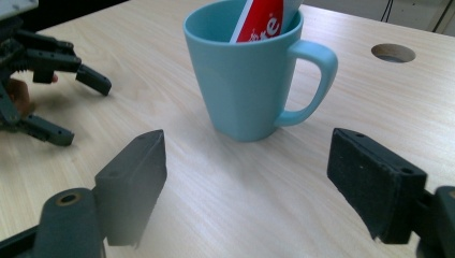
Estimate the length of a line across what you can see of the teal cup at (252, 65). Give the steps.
True size: about 9.0 cm
Edge pixels: (199, 83), (317, 44)
Size in pixels = sqrt((317 - 199)^2 + (83 - 44)^2) = 124 px
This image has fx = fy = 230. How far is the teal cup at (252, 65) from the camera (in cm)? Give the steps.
Depth = focal length * true size / size in pixels = 230 * 9.0 / 124 = 16.7 cm
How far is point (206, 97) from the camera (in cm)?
19.9
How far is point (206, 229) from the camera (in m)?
0.167
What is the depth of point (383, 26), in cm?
35.4
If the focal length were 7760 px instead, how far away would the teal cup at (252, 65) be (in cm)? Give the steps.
Depth = focal length * true size / size in pixels = 7760 * 9.0 / 124 = 563.2 cm
